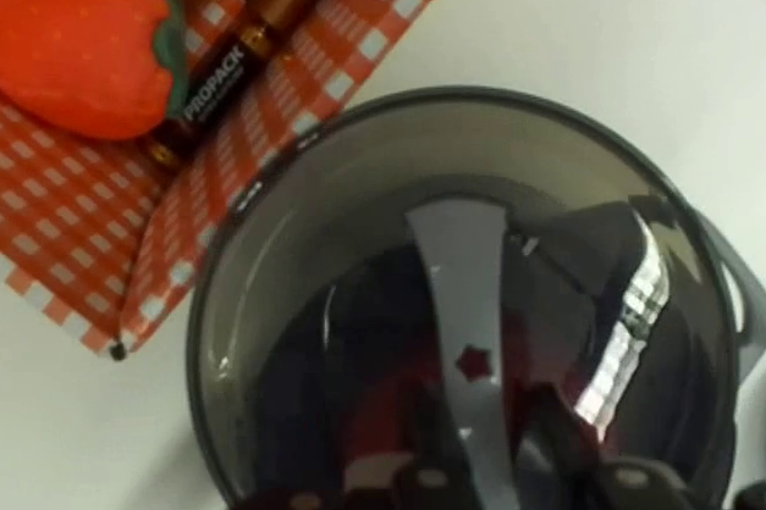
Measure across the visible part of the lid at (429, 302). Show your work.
Physical span ≈ 10.7 cm
Endpoints: (204, 276), (734, 339)
Span in pixels = sqrt((734 - 204)^2 + (339 - 276)^2) = 534 px
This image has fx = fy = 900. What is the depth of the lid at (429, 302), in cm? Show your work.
Distance from the camera = focal length * physical span / span in pixels = 900 * 10.7 / 534 = 18.0 cm
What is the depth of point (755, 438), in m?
0.290
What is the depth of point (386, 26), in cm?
17.9
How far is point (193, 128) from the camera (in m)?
0.258
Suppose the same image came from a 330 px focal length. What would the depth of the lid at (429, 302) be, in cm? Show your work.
Distance from the camera = focal length * physical span / span in pixels = 330 * 10.7 / 534 = 6.6 cm
